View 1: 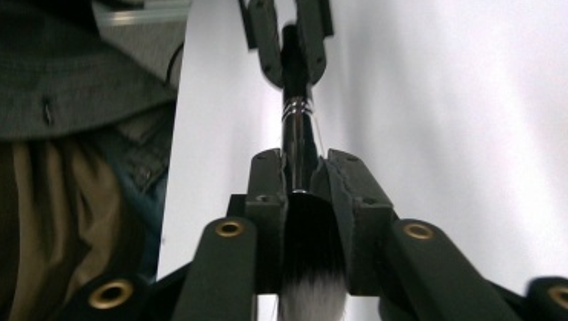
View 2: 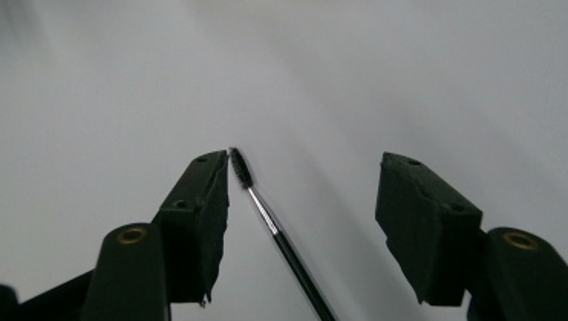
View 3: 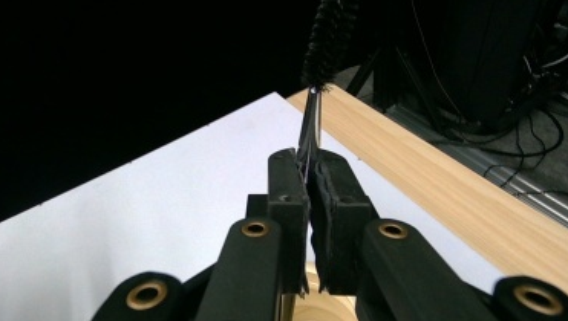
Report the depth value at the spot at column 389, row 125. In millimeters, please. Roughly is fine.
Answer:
Estimated at 474 millimeters.
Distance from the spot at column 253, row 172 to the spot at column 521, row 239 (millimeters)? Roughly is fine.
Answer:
Roughly 289 millimeters in a straight line.
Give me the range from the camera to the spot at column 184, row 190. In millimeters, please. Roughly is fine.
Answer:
Roughly 417 millimeters.
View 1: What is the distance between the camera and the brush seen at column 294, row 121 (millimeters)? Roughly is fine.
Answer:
Its depth is about 115 millimeters.
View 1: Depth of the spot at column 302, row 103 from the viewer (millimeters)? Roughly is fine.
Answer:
The depth is 126 millimeters.
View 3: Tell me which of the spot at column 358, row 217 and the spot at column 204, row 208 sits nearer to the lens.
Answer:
That would be the spot at column 358, row 217.
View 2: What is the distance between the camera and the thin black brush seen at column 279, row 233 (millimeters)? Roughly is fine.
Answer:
It's roughly 179 millimeters from the lens.
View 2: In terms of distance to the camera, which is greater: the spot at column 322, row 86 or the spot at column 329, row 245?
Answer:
Probably the spot at column 322, row 86.
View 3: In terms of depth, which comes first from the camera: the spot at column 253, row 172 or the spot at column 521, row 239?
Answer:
I'd say the spot at column 521, row 239.
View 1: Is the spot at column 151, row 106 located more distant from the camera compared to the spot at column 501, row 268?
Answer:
Yep.
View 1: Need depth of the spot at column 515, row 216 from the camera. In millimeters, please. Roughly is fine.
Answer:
About 201 millimeters.
